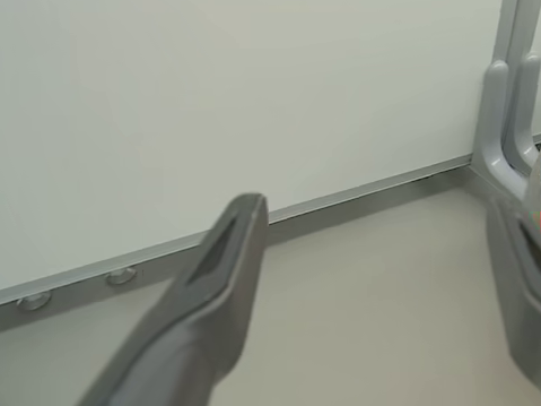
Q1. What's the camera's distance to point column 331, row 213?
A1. 80.1 centimeters

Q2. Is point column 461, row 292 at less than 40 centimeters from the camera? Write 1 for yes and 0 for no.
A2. 0

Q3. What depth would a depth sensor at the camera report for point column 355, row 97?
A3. 66.2 centimeters

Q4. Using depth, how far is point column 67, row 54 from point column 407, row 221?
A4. 48.7 centimeters

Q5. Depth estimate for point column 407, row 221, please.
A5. 78.3 centimeters

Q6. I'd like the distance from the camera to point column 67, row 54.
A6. 51.4 centimeters

